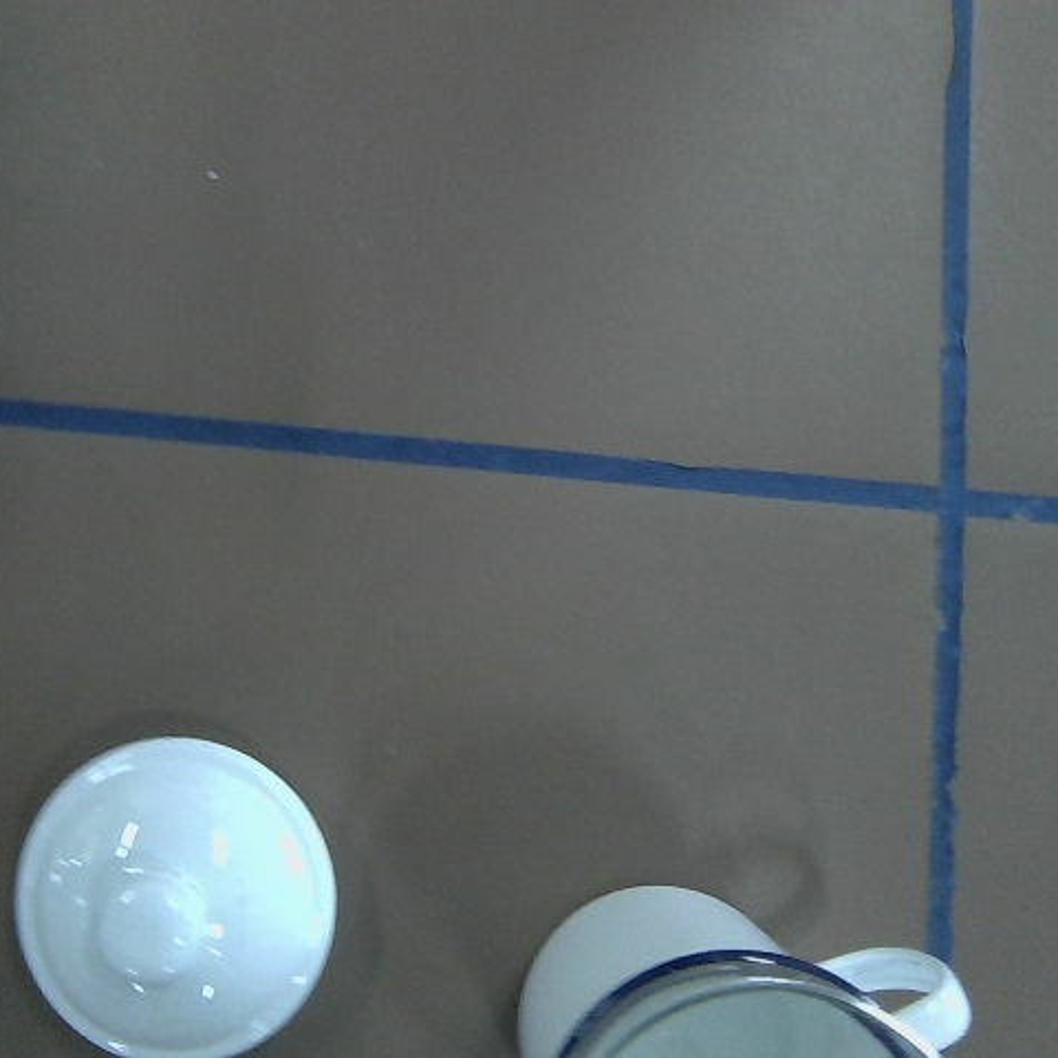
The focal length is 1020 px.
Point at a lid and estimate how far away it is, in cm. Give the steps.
Location: (175, 880)
Edges: (16, 898), (333, 898)
Size in the image = 333 - 16 = 317 px
Real size ~ 10.7 cm
Distance = focal length * real size / size in the image = 1020 * 10.7 / 317 = 34.4 cm
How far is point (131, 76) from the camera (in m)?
0.389
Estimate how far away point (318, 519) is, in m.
0.374
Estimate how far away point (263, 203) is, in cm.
38.4
